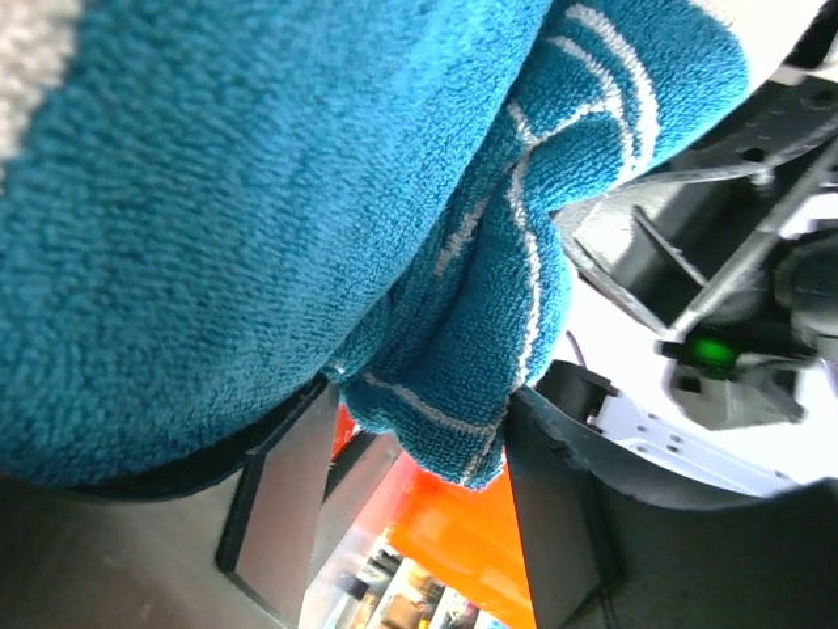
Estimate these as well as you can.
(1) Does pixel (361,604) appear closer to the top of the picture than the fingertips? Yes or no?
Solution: no
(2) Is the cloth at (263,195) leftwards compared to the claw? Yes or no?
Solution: yes
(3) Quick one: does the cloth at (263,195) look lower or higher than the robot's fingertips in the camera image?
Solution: higher
